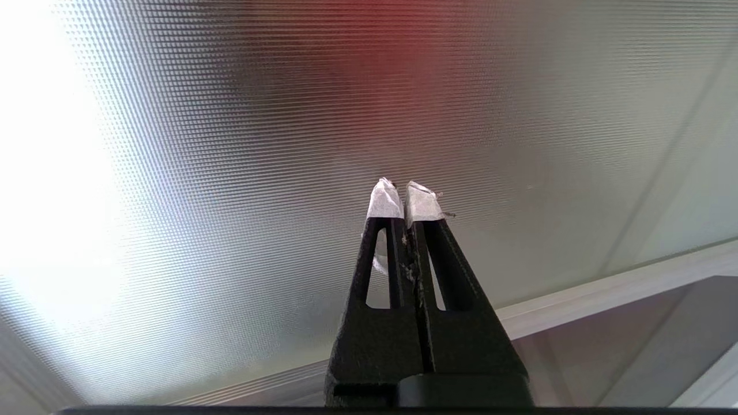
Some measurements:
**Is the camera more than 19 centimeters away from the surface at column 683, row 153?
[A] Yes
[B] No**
A

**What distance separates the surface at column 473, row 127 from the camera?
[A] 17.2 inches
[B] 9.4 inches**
B

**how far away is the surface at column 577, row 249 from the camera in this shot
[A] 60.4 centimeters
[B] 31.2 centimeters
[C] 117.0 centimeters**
B

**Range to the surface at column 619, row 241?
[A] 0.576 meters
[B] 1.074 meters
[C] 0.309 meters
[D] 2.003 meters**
C

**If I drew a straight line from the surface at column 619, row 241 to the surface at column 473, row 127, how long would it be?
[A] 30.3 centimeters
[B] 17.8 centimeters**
B

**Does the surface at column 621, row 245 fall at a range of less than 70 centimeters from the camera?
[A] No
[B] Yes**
B

